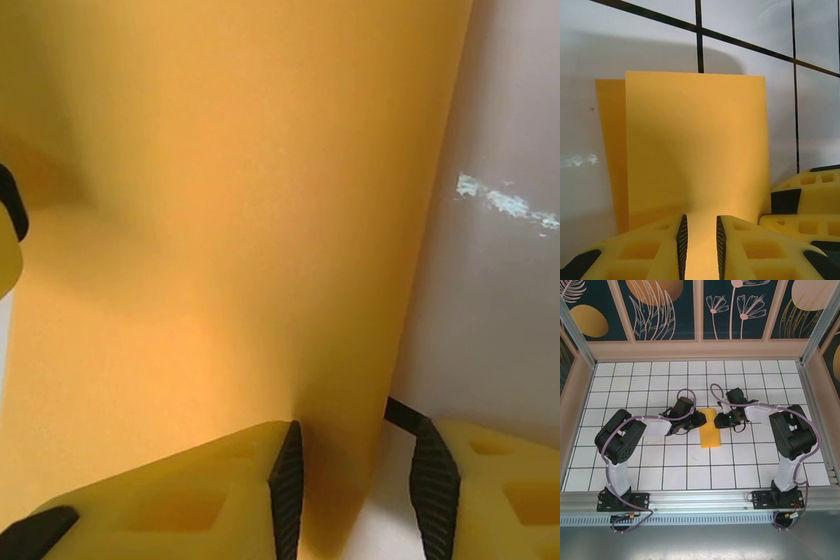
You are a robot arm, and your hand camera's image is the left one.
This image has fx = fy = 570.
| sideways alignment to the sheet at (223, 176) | Left: 0.025m |
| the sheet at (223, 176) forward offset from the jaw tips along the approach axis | 0.026m |
